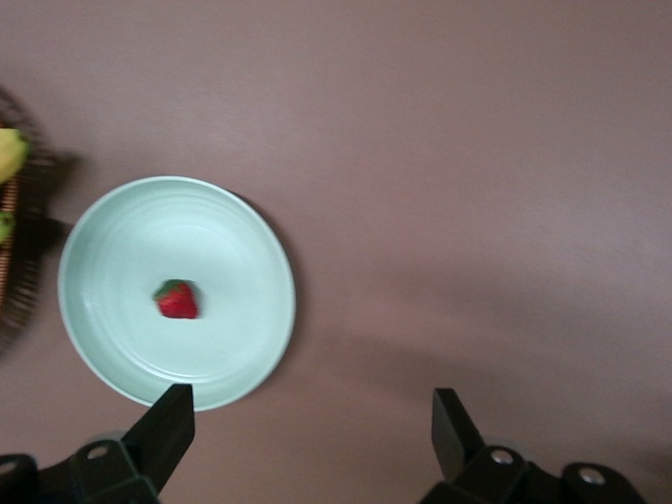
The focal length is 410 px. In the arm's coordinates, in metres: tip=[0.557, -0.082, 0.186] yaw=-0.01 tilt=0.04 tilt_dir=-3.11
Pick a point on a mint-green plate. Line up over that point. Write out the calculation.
Mint-green plate: at (158, 230)
Spot straight below the gripper: (337, 308)
Error right in the picture ≈ -0.153 m
Error up in the picture ≈ 0.070 m
Picture right, in the arm's axes = (cos(yaw), sin(yaw)) = (cos(-0.01), sin(-0.01)) = (1.000, -0.010)
Picture up, in the arm's axes = (-sin(yaw), cos(yaw)) = (0.010, 1.000)
Move = error right × picture right + error up × picture up = -0.153 × (1.000, -0.010) + 0.070 × (0.010, 1.000) = (-0.152, 0.072) m
Goal = tip + move = (0.557, -0.082) + (-0.152, 0.072) = (0.405, -0.010) m
Length of the move = √((-0.152)² + 0.072²) = 0.168 m
Lined up already (within 0.02 m)? 0.168 ≥ 0.02, so no
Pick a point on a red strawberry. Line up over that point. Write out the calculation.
Red strawberry: at (175, 301)
Spot straight below the gripper: (337, 308)
Error right in the picture ≈ -0.129 m
Error up in the picture ≈ 0.014 m
Picture right, in the arm's axes = (cos(yaw), sin(yaw)) = (cos(-0.01), sin(-0.01)) = (1.000, -0.010)
Picture up, in the arm's axes = (-sin(yaw), cos(yaw)) = (0.010, 1.000)
Move = error right × picture right + error up × picture up = -0.129 × (1.000, -0.010) + 0.014 × (0.010, 1.000) = (-0.129, 0.015) m
Goal = tip + move = (0.557, -0.082) + (-0.129, 0.015) = (0.428, -0.067) m
Length of the move = √((-0.129)² + 0.015²) = 0.130 m
Lined up already (within 0.02 m)? 0.130 ≥ 0.02, so no
